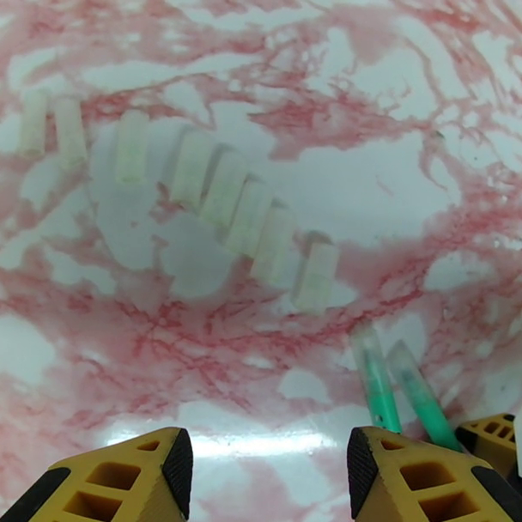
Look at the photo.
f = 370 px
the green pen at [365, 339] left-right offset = right by 2 in
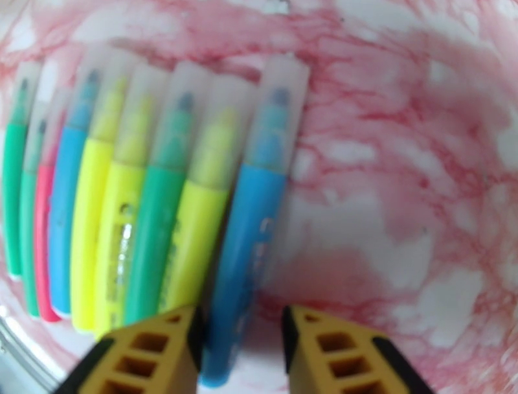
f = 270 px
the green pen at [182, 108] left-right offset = left by 1 in
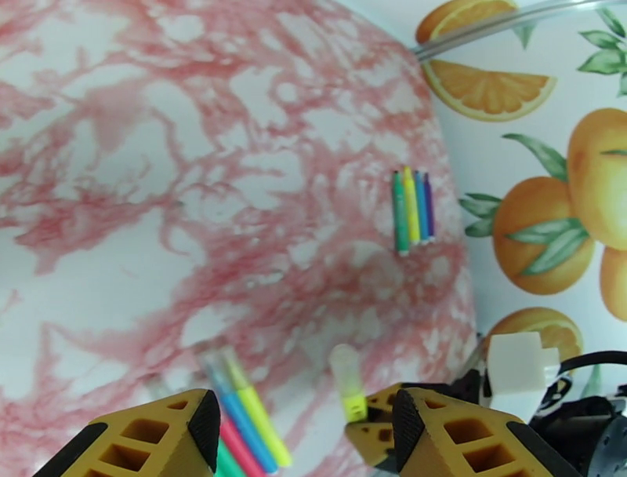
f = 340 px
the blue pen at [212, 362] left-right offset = left by 3 in
